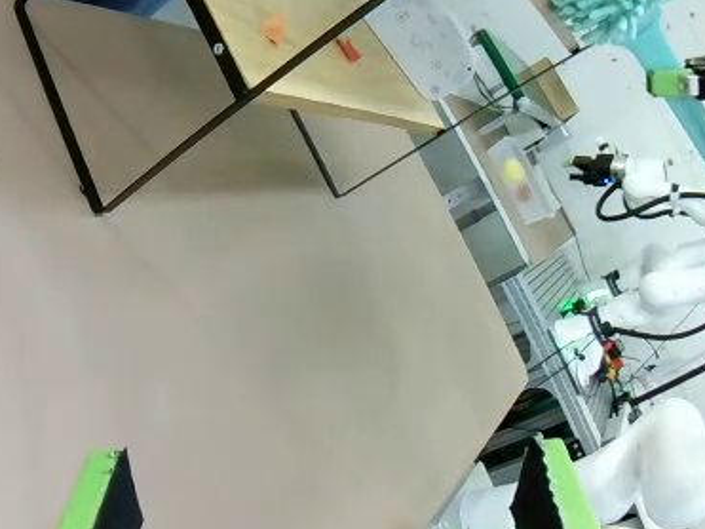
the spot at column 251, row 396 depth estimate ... 21.4 in
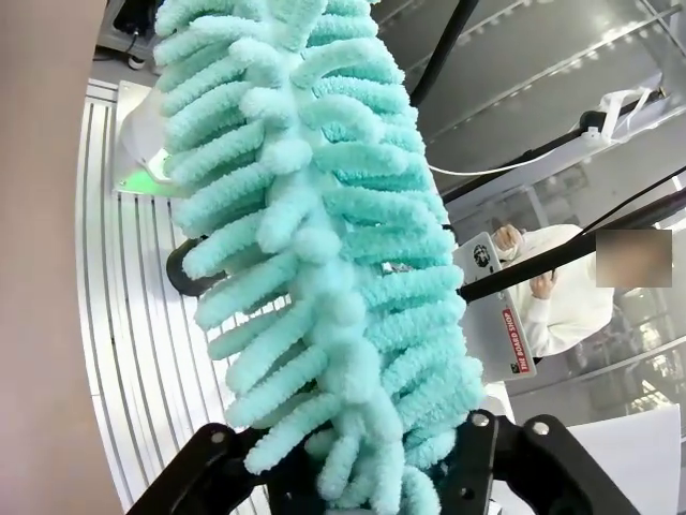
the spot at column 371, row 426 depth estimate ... 3.2 in
